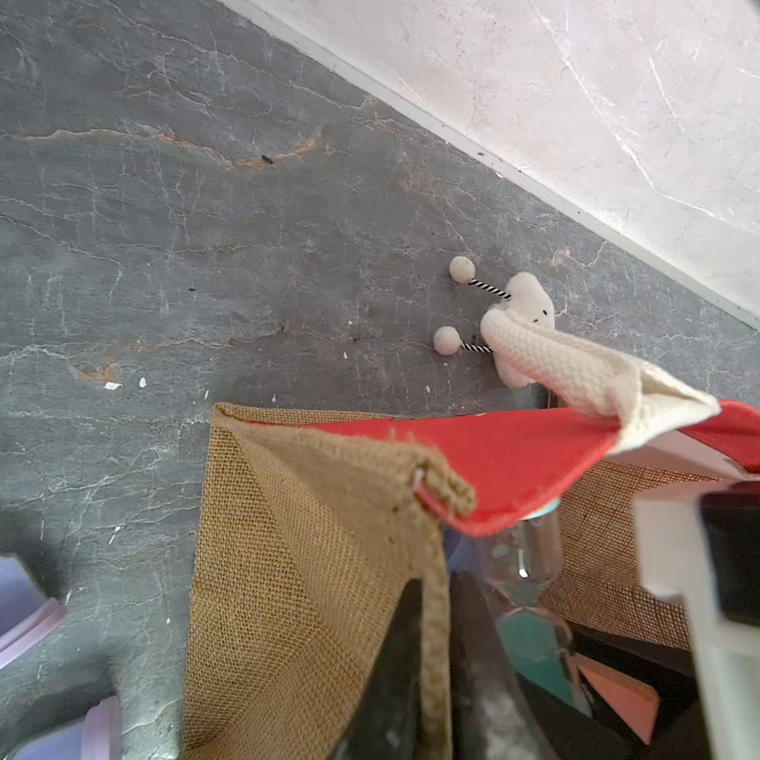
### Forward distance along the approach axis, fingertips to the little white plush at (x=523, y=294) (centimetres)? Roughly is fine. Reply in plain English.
For the fingertips to be even with the little white plush at (x=523, y=294), the arm must advance 29 cm.

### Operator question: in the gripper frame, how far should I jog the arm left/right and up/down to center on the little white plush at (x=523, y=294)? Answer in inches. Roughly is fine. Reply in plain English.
To line the gripper up with the little white plush at (x=523, y=294) in its own frame, it should move 3 in right and 1 in down.

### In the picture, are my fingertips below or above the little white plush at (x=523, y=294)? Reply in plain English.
In the picture, the fingertips are below the little white plush at (x=523, y=294).

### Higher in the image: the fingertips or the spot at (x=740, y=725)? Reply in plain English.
The fingertips are higher in the image.

